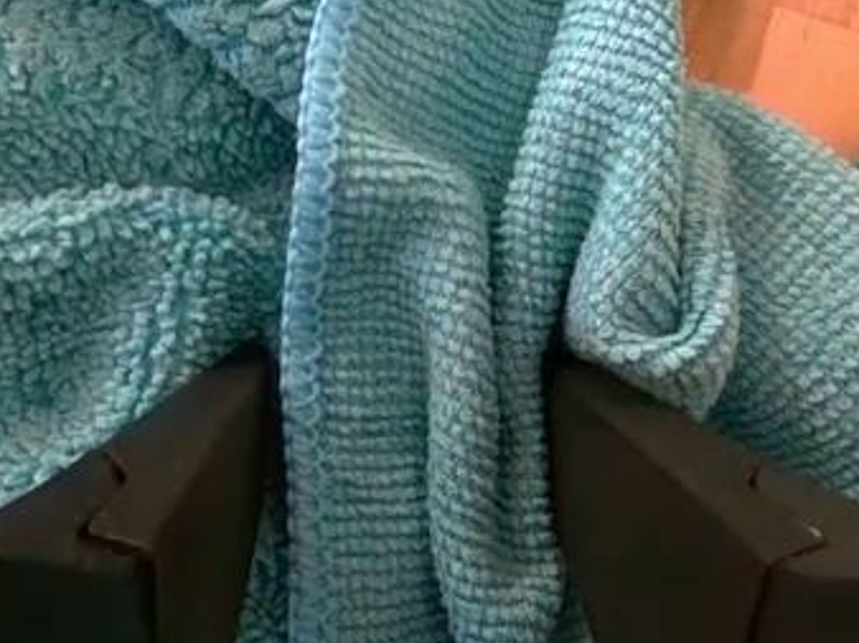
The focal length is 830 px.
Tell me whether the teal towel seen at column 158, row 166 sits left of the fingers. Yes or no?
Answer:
yes
